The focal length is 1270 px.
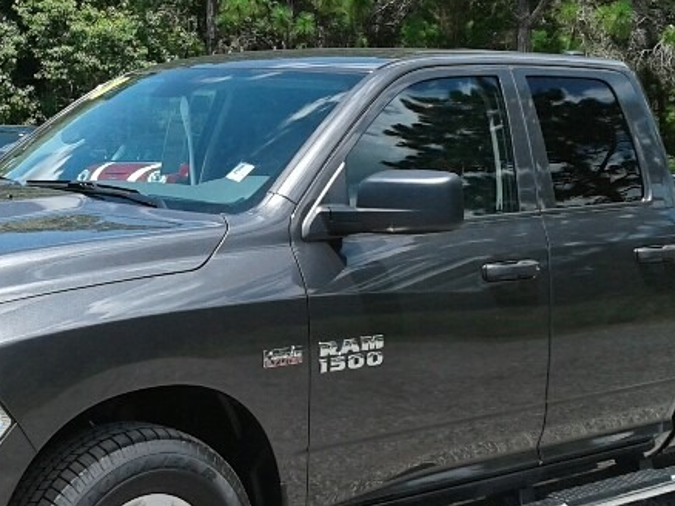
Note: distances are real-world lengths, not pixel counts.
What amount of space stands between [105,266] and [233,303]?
41 centimetres

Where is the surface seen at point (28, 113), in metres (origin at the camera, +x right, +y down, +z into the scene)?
(-6.80, -3.07, 27.49)

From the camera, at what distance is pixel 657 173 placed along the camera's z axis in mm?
5219

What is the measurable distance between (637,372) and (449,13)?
19506 millimetres

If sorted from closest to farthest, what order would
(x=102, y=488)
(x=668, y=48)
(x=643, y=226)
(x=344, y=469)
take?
1. (x=102, y=488)
2. (x=344, y=469)
3. (x=643, y=226)
4. (x=668, y=48)

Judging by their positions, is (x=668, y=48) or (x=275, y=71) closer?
(x=275, y=71)

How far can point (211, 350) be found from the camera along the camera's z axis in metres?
3.67

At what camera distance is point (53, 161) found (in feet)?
15.6

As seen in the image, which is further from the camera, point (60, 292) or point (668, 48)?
point (668, 48)

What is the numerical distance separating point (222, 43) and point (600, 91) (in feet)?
65.3

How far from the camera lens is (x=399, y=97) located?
14.6 feet

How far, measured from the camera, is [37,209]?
4069 mm

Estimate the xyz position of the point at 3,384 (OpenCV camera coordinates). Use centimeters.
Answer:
(-86, 34, 324)

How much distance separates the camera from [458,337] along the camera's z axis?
434 centimetres

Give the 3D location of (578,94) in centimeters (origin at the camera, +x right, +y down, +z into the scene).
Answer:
(95, -63, 508)

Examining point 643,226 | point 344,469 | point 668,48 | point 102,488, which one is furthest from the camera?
point 668,48

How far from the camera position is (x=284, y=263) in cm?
390

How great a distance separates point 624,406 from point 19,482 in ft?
8.45

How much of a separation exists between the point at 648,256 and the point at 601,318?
13.9 inches

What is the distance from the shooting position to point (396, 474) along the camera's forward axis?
4251 mm

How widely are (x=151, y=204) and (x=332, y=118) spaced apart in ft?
2.19

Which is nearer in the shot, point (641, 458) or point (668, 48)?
point (641, 458)

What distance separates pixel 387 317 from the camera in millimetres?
4119
